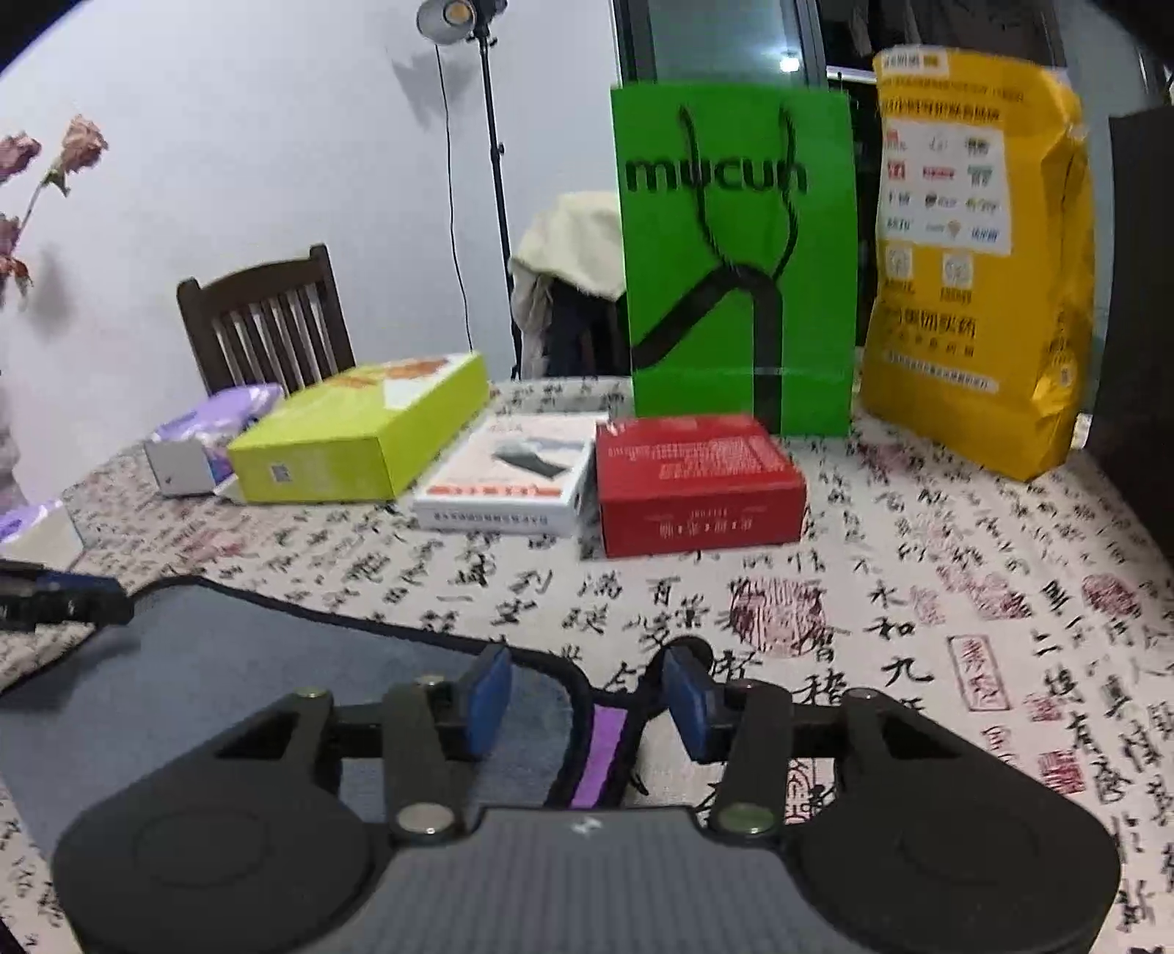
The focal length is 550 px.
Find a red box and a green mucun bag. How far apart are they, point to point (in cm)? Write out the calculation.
Red box: at (682, 485), depth ≈ 26.9 cm
Green mucun bag: at (735, 180), depth ≈ 30.4 cm
Difference across the image ≈ 21.9 cm
Depth difference = 30.4 - 26.9 = 3.5 cm
Total distance = sqrt(difference across the image^2 + depth difference^2) = sqrt(21.9^2 + 3.5^2) = 22.2 cm
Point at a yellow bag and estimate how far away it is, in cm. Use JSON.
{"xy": [976, 352], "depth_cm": 29.9}
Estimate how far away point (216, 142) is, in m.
0.664
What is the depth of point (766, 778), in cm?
6.2
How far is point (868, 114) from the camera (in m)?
1.712
